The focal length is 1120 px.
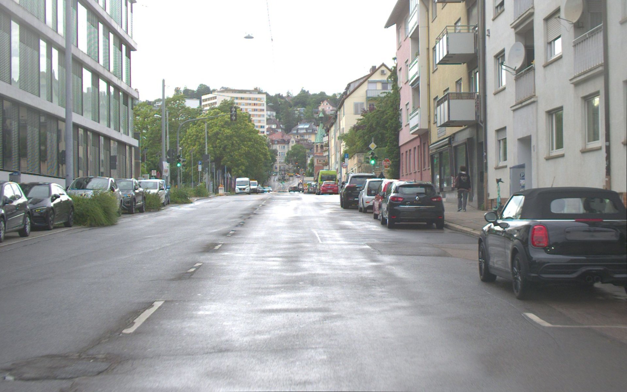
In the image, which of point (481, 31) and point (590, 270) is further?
point (481, 31)

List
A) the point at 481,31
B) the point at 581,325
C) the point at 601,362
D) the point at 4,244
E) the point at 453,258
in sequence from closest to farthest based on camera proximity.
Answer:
the point at 601,362 → the point at 581,325 → the point at 453,258 → the point at 4,244 → the point at 481,31

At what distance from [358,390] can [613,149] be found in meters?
20.6

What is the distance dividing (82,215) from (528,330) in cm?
2603

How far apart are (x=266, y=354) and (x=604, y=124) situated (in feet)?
70.4

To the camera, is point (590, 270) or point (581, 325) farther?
point (590, 270)

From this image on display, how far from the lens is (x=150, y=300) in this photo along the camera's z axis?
1372 centimetres

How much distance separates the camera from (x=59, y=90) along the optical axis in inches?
2173

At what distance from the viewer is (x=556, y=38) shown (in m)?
33.3

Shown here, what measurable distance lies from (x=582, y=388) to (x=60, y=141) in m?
49.4

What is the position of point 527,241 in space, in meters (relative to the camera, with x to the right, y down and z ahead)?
(2.73, 0.63, 14.15)

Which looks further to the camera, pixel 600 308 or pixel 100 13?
pixel 100 13

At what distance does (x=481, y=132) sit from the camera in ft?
156

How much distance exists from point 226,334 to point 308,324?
0.99 m

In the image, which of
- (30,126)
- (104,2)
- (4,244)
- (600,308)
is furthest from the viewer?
(104,2)

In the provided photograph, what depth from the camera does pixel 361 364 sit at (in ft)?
29.8

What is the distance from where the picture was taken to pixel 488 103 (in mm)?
44680

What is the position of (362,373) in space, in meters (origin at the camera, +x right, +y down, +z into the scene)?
(0.40, 1.40, 8.74)

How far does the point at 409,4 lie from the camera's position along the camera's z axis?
2786 inches

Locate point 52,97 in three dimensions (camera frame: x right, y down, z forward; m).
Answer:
(-12.11, -4.40, 52.26)

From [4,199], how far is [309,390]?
820 inches

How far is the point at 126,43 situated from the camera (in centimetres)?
7596

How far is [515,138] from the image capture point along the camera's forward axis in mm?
39181
